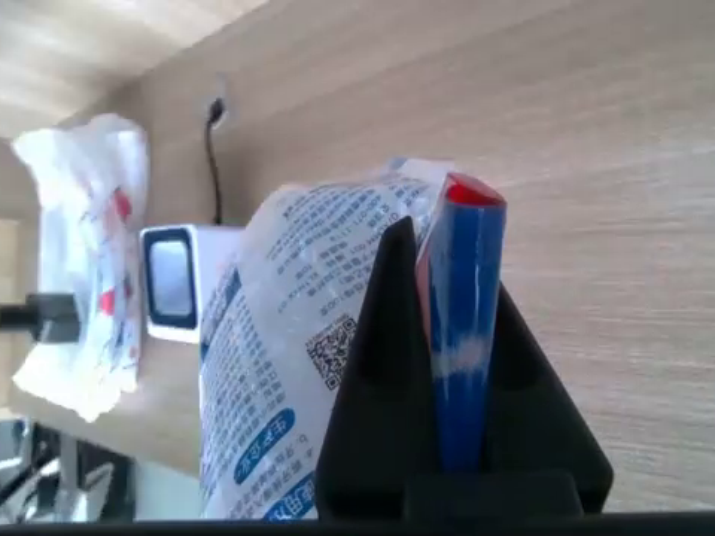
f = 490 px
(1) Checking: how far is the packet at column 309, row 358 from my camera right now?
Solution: Approximately 11.5cm.
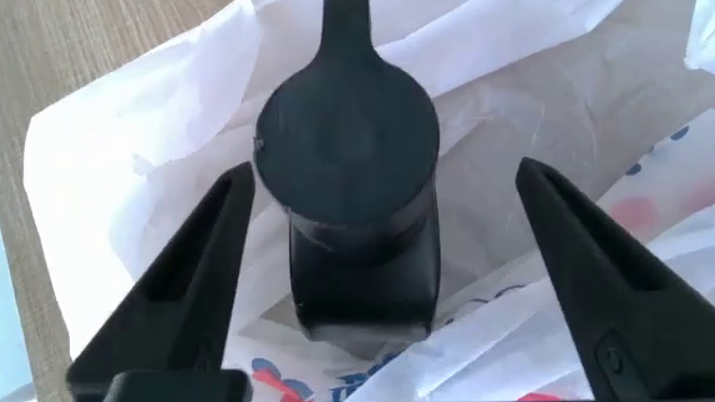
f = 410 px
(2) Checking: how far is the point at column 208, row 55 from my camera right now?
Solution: Approximately 18.8cm.
